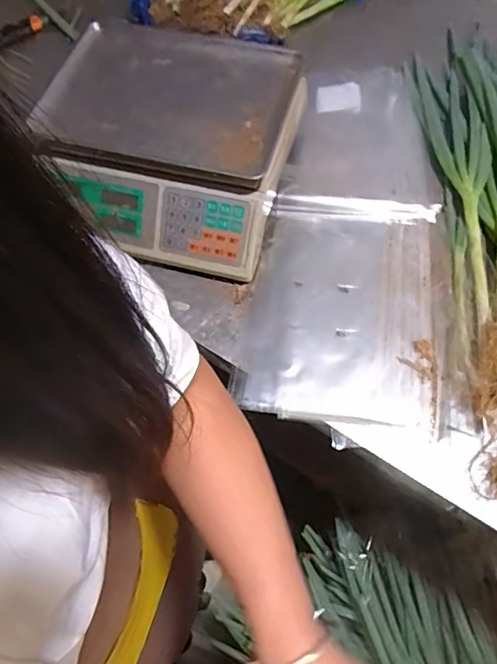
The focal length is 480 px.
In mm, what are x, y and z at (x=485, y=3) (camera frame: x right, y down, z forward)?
(479, -663, 958)

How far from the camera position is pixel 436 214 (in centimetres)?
69.8

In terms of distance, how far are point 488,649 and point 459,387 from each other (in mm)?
585

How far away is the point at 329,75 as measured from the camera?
81.6cm

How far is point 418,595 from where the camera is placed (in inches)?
34.37

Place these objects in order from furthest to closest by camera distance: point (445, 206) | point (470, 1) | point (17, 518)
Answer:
point (470, 1) > point (445, 206) > point (17, 518)

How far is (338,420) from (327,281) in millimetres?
190

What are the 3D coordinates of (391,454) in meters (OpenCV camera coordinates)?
(0.170, 0.144, 0.564)

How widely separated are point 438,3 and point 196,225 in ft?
2.548

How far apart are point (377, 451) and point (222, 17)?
801 millimetres

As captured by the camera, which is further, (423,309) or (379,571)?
(379,571)

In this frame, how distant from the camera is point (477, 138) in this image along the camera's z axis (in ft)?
2.424

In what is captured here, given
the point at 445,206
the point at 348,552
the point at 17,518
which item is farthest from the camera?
the point at 348,552

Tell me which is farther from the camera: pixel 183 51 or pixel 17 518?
pixel 183 51

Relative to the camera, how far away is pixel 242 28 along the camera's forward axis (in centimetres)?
85.5

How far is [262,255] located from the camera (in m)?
0.678

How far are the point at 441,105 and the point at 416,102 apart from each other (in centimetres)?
4.3

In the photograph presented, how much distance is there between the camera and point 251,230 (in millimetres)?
626

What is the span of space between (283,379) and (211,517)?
273 millimetres

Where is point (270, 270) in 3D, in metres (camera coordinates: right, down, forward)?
(0.030, -0.087, 0.667)

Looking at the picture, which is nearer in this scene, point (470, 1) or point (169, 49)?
point (169, 49)

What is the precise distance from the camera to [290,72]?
26.69 inches

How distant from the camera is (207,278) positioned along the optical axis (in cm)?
67.4
